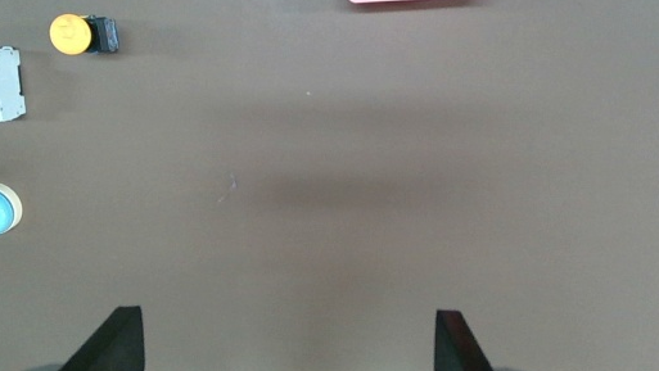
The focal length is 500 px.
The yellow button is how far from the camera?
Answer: about 47.9cm
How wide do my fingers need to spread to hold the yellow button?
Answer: about 3.9cm
